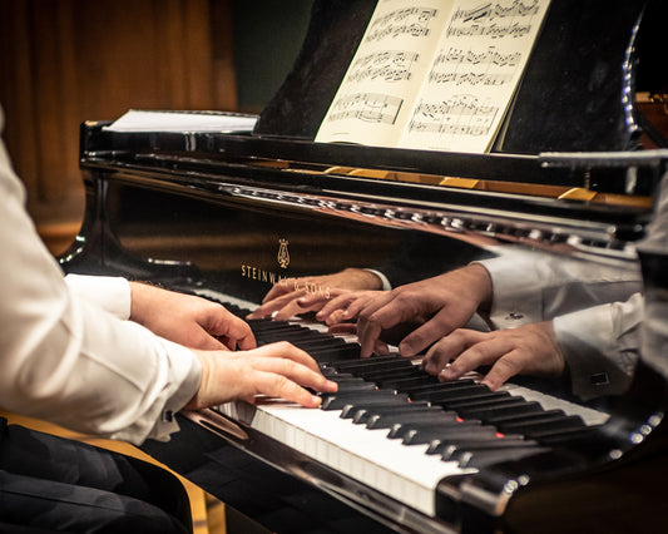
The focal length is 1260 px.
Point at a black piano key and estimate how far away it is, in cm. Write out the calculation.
Pixel: (481, 445)
Endpoints: (427, 453), (537, 441)
Apparent span = √((537 - 427)² + (453 - 441)²) = 111 px
True span ≈ 9.6 cm
Depth = focal length · true span / apparent span = 1260 · 9.6 / 111 = 109.0 cm
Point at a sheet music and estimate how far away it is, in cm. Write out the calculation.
Pixel: (182, 122)
Endpoints: (104, 127), (256, 120)
Apparent span = √((256 - 104)² + (127 - 120)²) = 152 px
True span ≈ 24.6 cm
Depth = focal length · true span / apparent span = 1260 · 24.6 / 152 = 203.9 cm
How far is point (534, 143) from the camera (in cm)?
137.4
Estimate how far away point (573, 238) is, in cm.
109.5
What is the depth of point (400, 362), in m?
1.27
